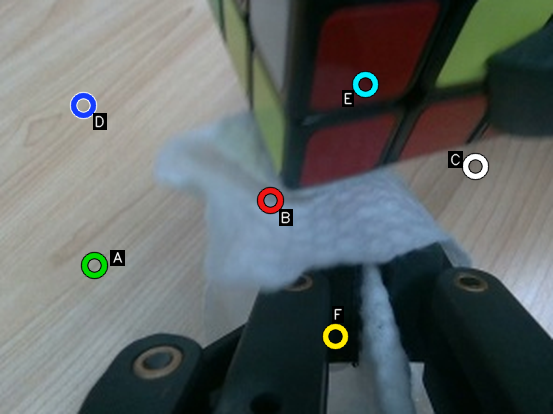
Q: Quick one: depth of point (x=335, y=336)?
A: It's about 8 cm away.
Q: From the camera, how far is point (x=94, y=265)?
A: Its depth is about 17 cm.
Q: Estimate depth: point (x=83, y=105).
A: Close to 21 cm.
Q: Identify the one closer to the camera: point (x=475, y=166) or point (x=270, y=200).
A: Point (x=270, y=200) is closest.
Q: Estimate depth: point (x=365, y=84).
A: Point (x=365, y=84) sits about 5 cm away.
